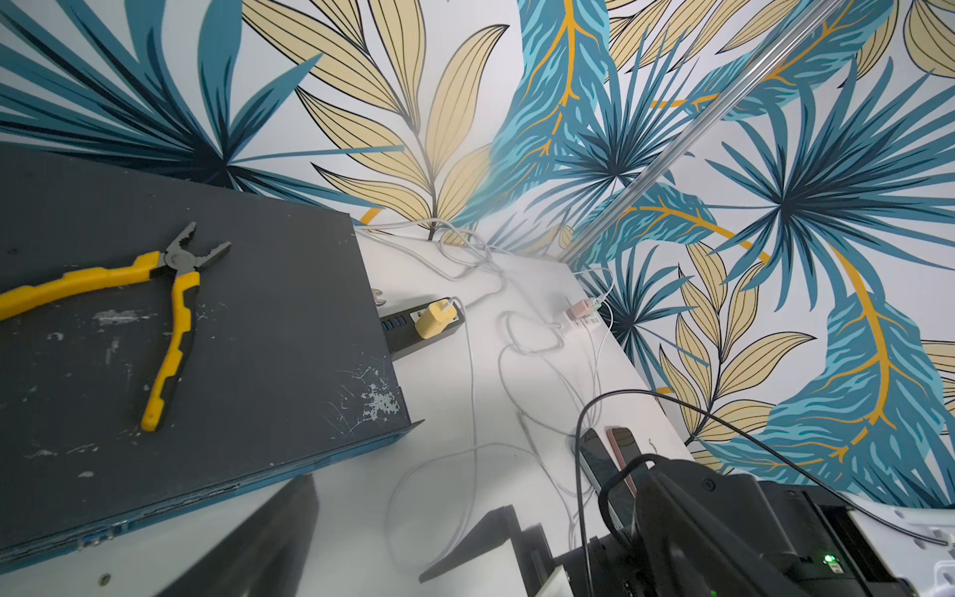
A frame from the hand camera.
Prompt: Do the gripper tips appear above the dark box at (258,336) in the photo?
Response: No.

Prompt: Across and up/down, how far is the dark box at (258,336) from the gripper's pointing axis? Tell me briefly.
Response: Move 20.2 centimetres to the left and 8.2 centimetres down.

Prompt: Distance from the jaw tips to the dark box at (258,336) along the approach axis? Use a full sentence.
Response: The remaining forward travel before the fingers are even with the dark box at (258,336) is 19.8 centimetres.

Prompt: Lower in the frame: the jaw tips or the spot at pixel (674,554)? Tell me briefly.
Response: The spot at pixel (674,554) is lower in the frame.

